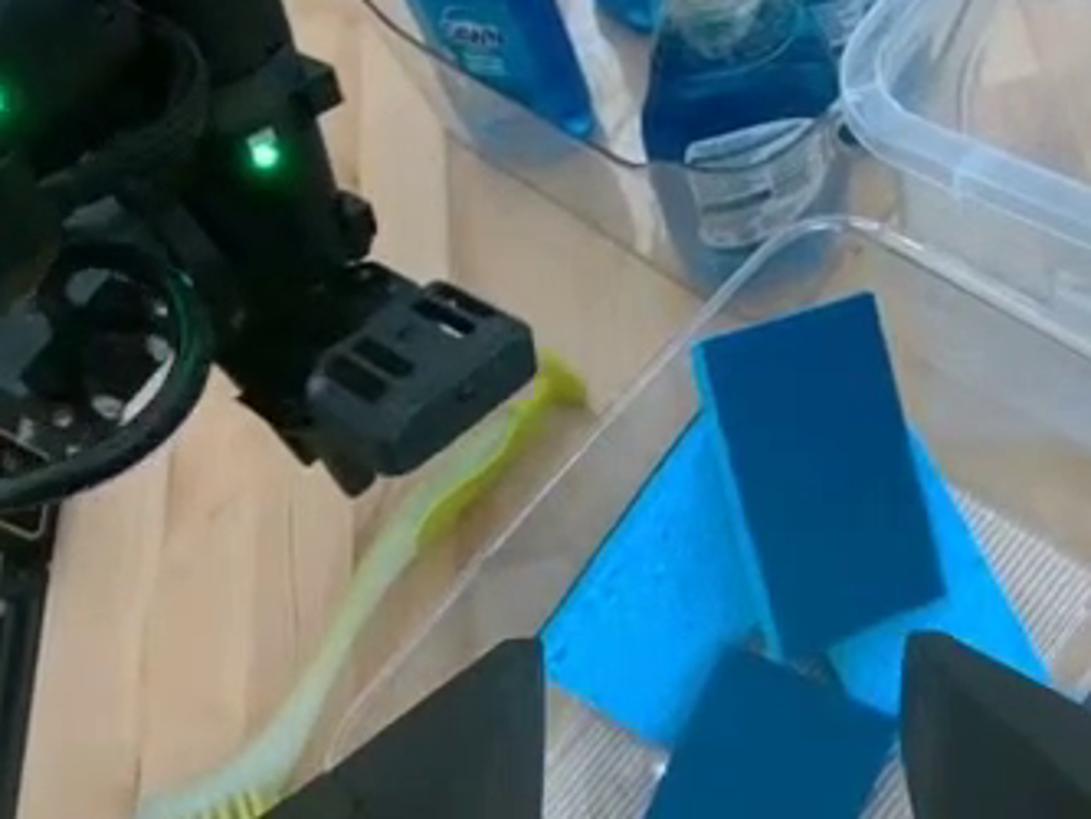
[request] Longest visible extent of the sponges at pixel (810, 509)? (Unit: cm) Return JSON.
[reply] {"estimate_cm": 10.4}
